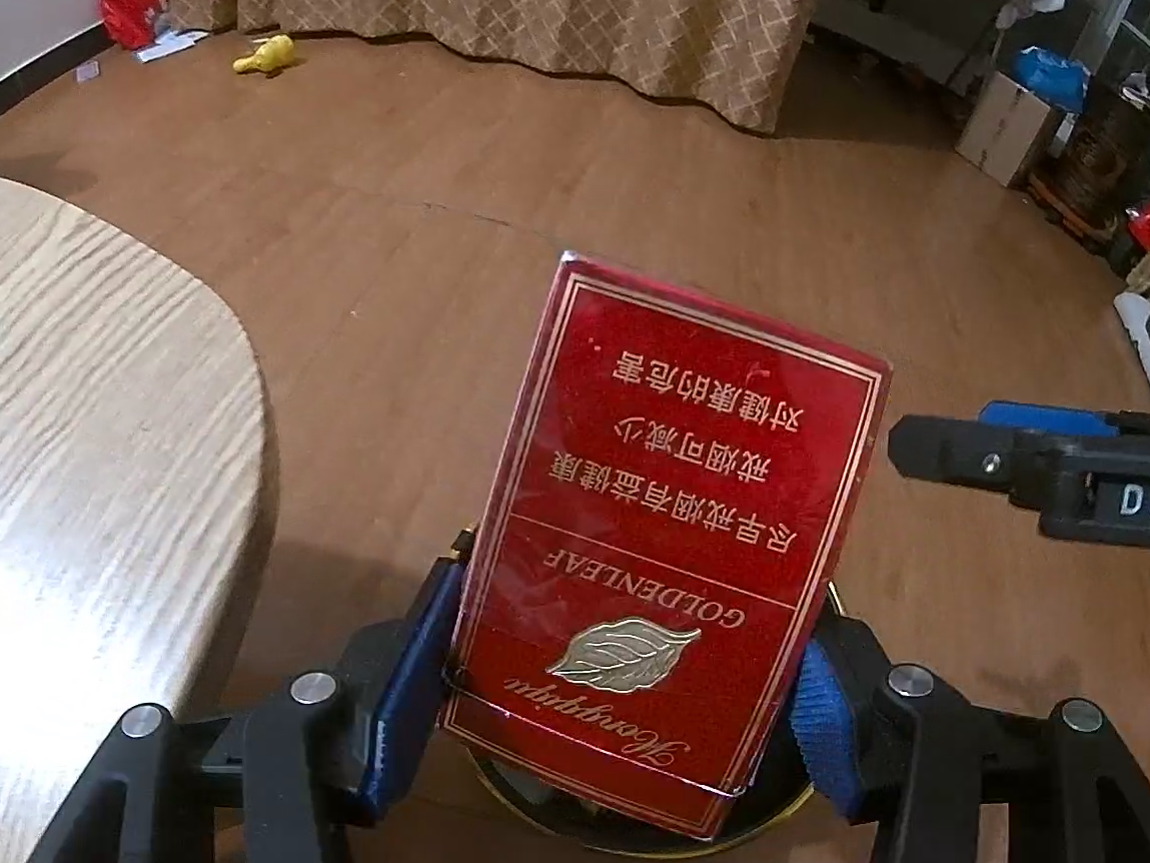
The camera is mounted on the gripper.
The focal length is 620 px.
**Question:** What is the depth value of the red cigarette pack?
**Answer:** 9.2 cm

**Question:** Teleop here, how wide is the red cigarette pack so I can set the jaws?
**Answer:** 5.5 cm

